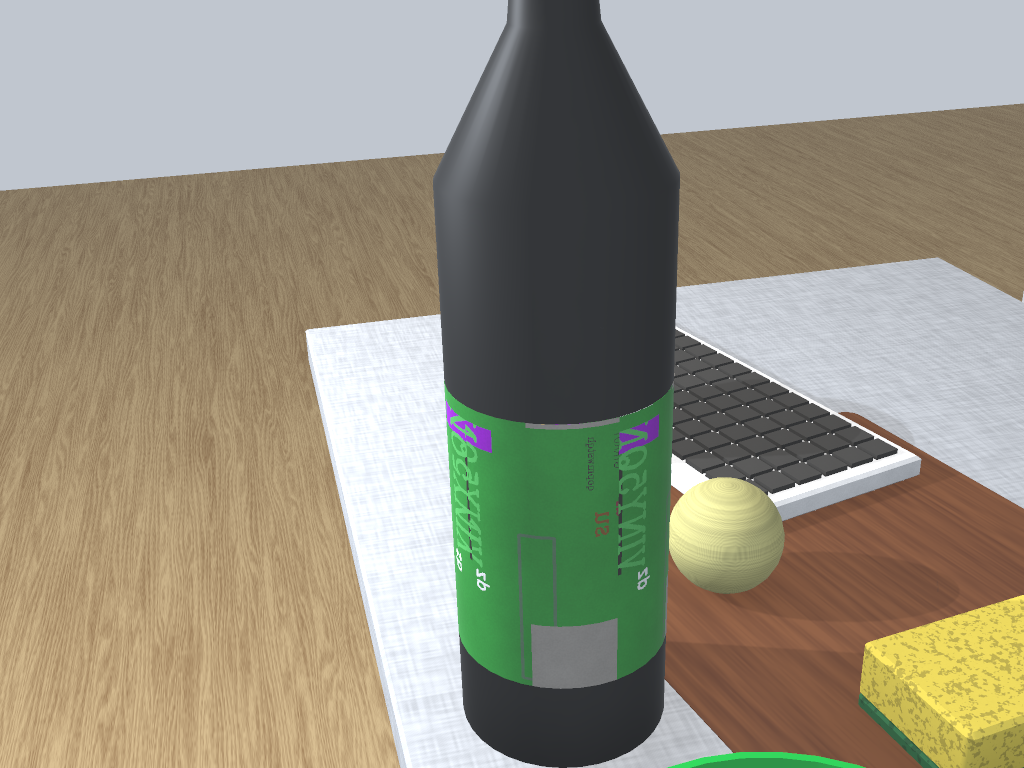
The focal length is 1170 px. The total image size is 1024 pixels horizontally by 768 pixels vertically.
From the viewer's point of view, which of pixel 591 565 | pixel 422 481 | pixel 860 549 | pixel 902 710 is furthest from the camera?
pixel 422 481

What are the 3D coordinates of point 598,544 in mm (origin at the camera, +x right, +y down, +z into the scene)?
(32, 59, 431)

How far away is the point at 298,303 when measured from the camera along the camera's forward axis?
3315 millimetres

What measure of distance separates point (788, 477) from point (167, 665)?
1423mm

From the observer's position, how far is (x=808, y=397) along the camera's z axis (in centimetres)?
78.3

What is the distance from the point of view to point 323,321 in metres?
3.18

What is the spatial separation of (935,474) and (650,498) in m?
0.31

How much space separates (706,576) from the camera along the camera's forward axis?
1.825 ft

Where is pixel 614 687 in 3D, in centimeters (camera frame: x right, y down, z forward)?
(4.0, 12.0, 46.1)

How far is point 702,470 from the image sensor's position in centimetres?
66.1

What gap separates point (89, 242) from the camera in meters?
3.91

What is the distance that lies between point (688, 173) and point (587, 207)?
4257mm

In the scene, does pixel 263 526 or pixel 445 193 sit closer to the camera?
pixel 445 193

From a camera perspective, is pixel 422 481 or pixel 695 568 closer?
pixel 695 568

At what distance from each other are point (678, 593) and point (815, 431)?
172mm

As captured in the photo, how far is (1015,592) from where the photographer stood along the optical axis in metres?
0.57

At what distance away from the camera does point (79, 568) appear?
2.09 metres
